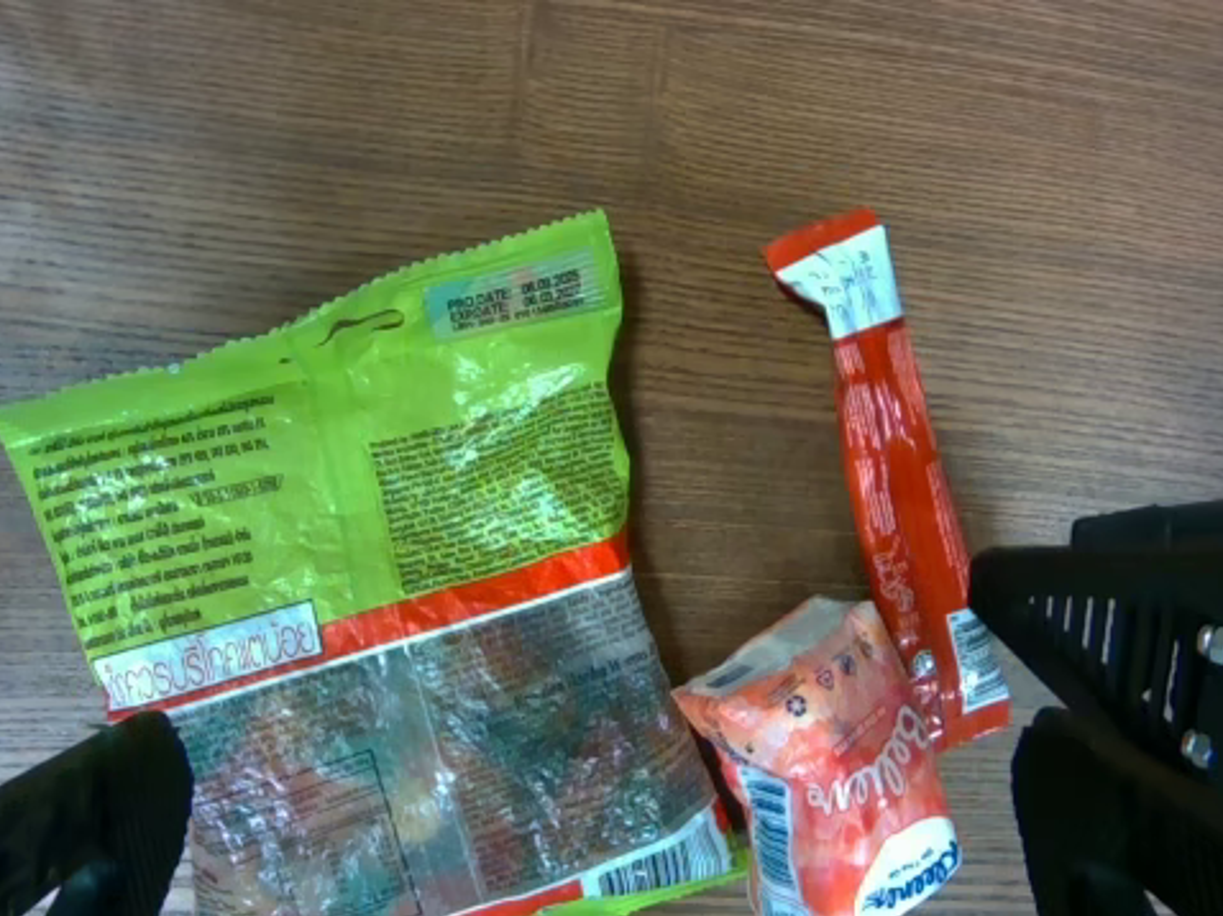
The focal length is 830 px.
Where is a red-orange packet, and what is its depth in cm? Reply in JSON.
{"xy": [827, 257], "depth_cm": 21.8}
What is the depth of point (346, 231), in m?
0.21
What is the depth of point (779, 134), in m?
0.23
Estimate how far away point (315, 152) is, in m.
0.21
